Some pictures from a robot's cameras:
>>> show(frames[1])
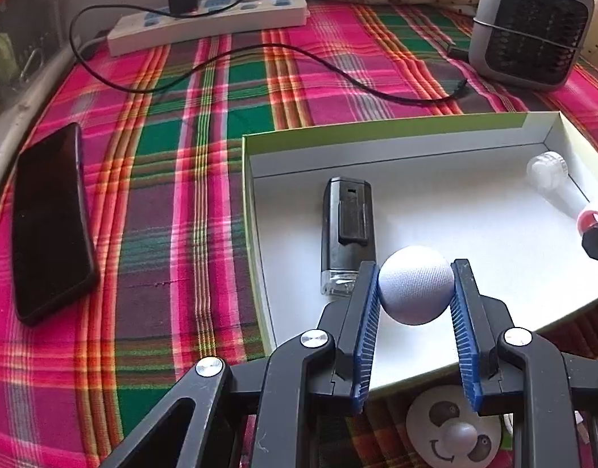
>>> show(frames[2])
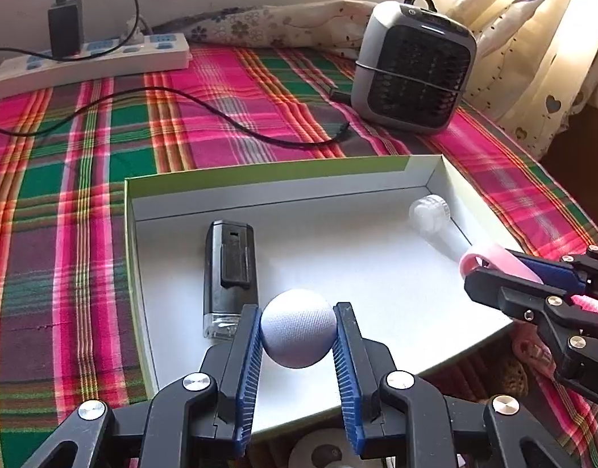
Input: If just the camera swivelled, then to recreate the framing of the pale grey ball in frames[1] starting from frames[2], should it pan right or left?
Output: left
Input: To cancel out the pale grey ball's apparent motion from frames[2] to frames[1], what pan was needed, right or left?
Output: right
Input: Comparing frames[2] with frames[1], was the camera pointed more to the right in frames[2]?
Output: yes
